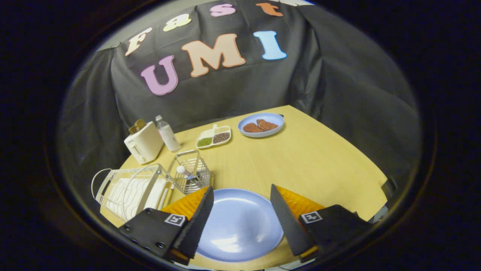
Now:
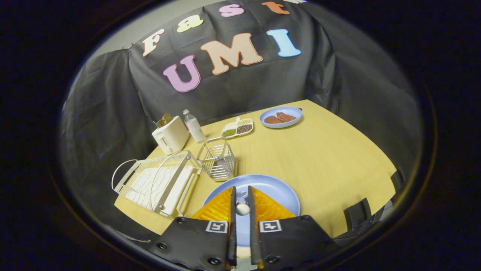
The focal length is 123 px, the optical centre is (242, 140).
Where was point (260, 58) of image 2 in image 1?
[243, 60]
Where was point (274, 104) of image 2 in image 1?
[254, 109]
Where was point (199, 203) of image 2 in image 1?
hidden
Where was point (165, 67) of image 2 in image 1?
[143, 67]
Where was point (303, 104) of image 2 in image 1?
[285, 110]
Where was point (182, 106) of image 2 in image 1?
[157, 110]
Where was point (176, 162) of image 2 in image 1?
[148, 175]
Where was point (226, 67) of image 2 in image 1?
[206, 69]
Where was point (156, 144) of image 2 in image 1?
[129, 152]
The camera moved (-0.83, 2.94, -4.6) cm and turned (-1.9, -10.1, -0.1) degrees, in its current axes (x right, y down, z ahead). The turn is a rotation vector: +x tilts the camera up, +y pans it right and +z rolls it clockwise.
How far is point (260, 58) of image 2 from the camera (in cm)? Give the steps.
In image 1: (243, 60)
Lens distortion: too large to triangulate
Estimated depth ≈ 65.4 cm
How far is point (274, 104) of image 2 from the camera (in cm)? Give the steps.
In image 1: (254, 109)
Lens distortion: too large to triangulate
Estimated depth ≈ 83.4 cm
